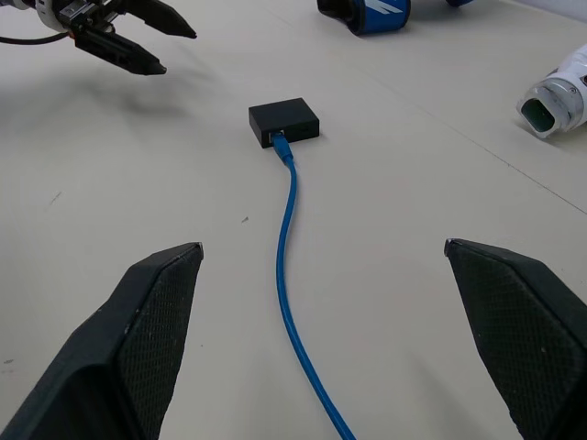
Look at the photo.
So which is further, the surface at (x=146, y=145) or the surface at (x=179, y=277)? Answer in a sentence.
My answer is the surface at (x=146, y=145).
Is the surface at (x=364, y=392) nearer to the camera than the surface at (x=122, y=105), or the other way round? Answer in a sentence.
The surface at (x=364, y=392) is closer.
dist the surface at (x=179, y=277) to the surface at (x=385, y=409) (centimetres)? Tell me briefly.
Roughly 13.0 centimeters.
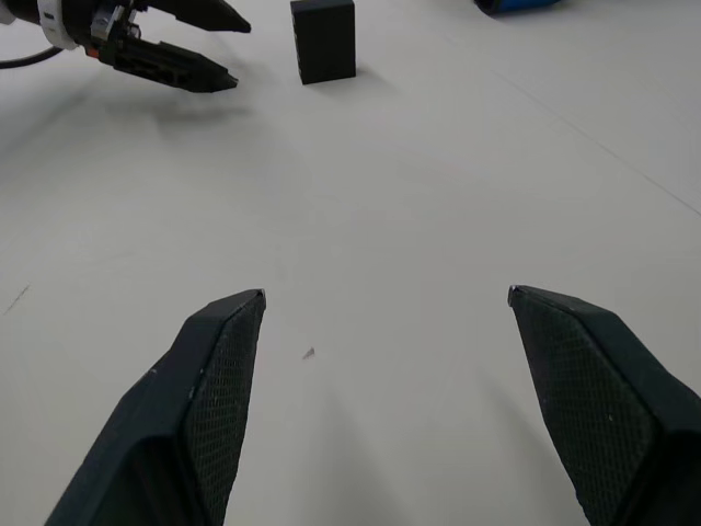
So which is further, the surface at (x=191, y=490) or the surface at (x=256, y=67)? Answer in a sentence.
My answer is the surface at (x=256, y=67).
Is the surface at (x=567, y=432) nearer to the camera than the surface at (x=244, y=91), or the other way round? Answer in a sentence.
The surface at (x=567, y=432) is closer.
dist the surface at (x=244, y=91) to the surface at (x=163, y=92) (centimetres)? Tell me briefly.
Roughly 6.3 centimeters.
